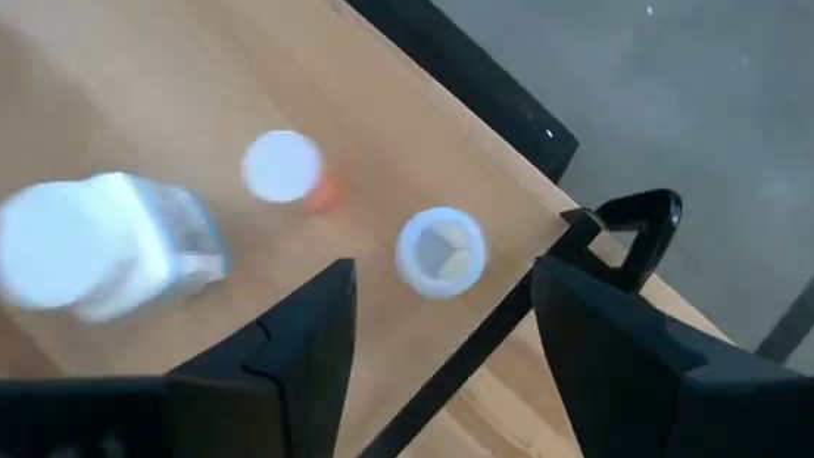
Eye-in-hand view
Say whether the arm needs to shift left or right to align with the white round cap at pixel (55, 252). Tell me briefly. My answer: left.
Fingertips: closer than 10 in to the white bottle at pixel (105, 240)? Yes
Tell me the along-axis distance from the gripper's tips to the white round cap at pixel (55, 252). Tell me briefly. Approx. 1.2 in.
